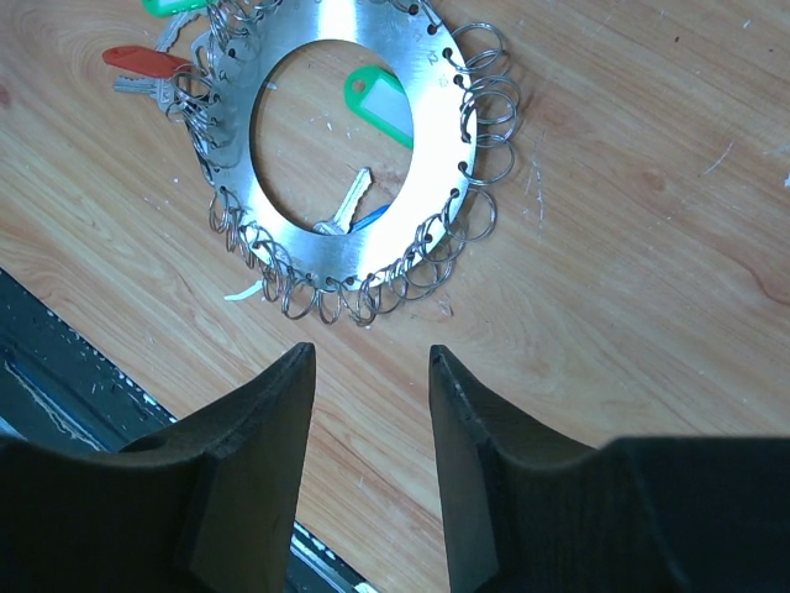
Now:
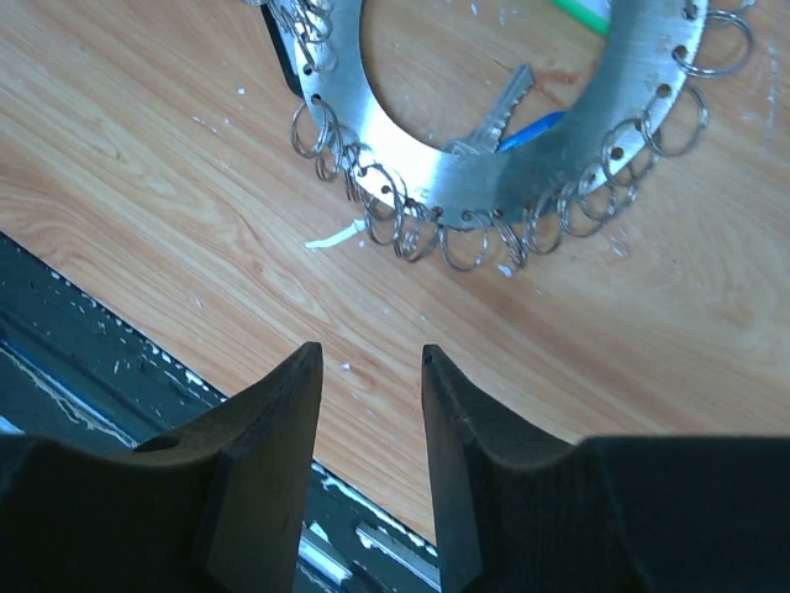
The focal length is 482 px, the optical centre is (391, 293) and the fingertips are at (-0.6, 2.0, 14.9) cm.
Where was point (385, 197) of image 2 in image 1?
[273, 264]
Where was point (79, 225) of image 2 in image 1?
[67, 275]
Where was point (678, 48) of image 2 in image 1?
[461, 163]
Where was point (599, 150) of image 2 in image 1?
[417, 234]
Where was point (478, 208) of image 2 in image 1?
[336, 275]
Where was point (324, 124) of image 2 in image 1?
[225, 208]
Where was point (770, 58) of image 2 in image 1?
[535, 170]
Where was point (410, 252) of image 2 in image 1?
[291, 307]
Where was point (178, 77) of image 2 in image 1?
[133, 168]
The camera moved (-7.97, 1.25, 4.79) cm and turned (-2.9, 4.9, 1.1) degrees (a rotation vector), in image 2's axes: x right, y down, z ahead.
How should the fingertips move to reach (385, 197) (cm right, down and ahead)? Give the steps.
In image 1: (273, 264)
Lens distortion: small
Without the rotation = (273, 264) rotated by (2.9, -4.9, -1.1) degrees = (227, 241)
Shift in x = 227 - 385 = -158 px
Pixels from centre = 227 - 391 = -164 px
Depth = (focal length × move right - pixels from centre × move ahead) / shift = (482 × (-7.97) - (-164) × 4.79) / (-158) = (-3841.54 - (-785.56)) / (-158) = -3055.98 / (-158) = 19.3 cm
Right of the camera = (x - centre x) × depth / focal length = (385 - 391) × 19.3 / 482 = -0.2 cm
Down from the camera = (y - centre y) × depth / focal length = (197 - 293) × 19.3 / 482 = -3.8 cm
Offset = (right, down, depth) - fingertips = (-0.2, -3.8, 19.3) - (-0.6, 2.0, 14.9) = (0.4, -5.8, 4.4) cm
Between the fingers? no
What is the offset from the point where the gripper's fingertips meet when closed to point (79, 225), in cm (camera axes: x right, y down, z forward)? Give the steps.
In image 1: (67, 275)
Lens distortion: small
Without the rotation = (67, 275) rotated by (2.9, -4.9, -1.1) degrees = (2, 256)
Shift in x = 2 - 79 = -77 px
Pixels from centre = 2 - 391 = -389 px
Depth = (focal length × move right - pixels from centre × move ahead) / shift = (482 × (-7.97) - (-389) × 4.79) / (-77) = (-3841.54 - (-1863.31)) / (-77) = -1978.23 / (-77) = 25.7 cm
Right of the camera ≈ -16.8 cm
Down from the camera ≈ -3.7 cm
Offset = (right, down, depth) - fingertips = (-16.8, -3.7, 25.7) - (-0.6, 2.0, 14.9) = (-16.2, -5.7, 10.8) cm
Between the fingers? no
